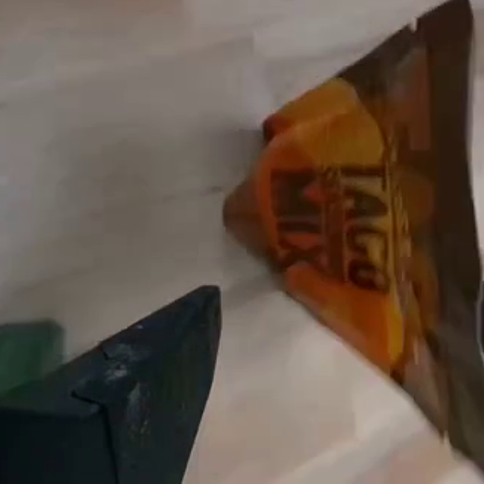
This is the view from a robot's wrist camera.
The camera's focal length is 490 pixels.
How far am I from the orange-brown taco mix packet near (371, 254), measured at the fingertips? The gap is 1.4 centimeters.
